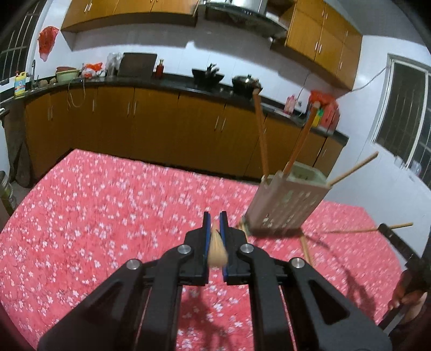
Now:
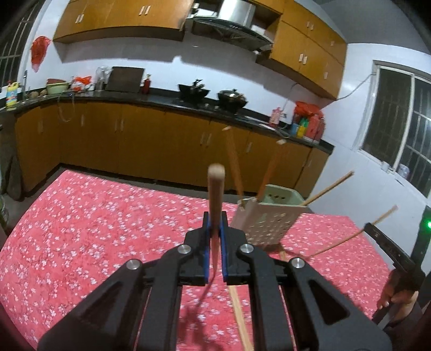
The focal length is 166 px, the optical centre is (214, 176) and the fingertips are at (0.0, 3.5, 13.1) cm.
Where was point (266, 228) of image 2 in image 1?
[290, 209]
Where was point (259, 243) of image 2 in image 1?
[280, 226]
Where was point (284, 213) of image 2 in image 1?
[309, 193]
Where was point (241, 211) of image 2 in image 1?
[266, 188]
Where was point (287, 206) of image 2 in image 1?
[312, 186]
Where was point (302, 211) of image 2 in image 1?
[325, 193]
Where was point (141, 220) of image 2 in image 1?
[154, 198]
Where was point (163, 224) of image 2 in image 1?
[178, 203]
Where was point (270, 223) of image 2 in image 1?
[295, 203]
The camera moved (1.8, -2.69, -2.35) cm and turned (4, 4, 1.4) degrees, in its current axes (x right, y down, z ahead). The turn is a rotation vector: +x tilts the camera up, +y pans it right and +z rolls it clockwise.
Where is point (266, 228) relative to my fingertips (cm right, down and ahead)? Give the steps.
Same point in image 1: (290, 209)
Lens distortion: too large to triangulate
Depth by eye ≈ 30.4 cm
Right of the camera ≈ 10.1 cm
Down from the camera ≈ 10.3 cm
From the fingertips = (right, down, depth) − fingertips = (10.1, 10.3, 30.4) − (0.0, 3.5, 13.1) = (10.1, 6.8, 17.3) cm
Would the fingertips close on that exact spot? no
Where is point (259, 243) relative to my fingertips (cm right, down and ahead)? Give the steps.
Same point in image 1: (280, 226)
Lens distortion: too large to triangulate
Depth by eye ≈ 32.9 cm
Right of the camera ≈ 9.6 cm
Down from the camera ≈ 14.4 cm
From the fingertips = (right, down, depth) − fingertips = (9.6, 14.4, 32.9) − (0.0, 3.5, 13.1) = (9.6, 10.9, 19.8) cm
Would the fingertips close on that exact spot? no
